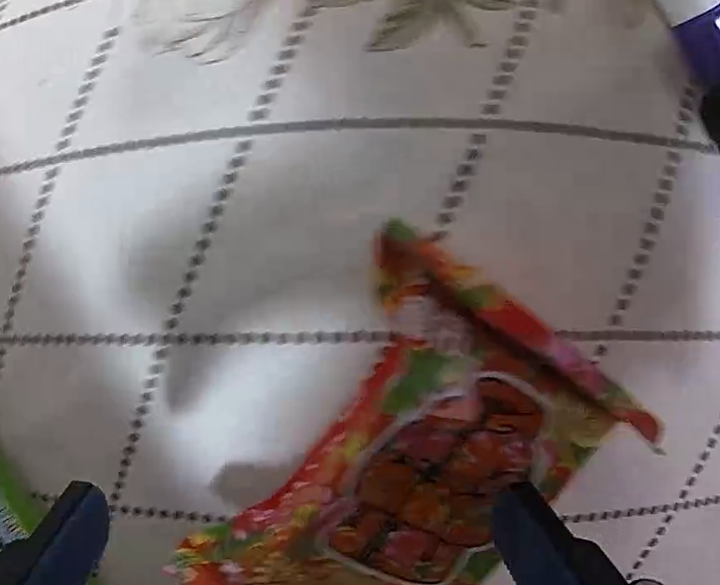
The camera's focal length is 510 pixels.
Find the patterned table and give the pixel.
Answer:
column 209, row 189
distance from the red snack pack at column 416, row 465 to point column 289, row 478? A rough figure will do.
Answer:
About 33 mm.
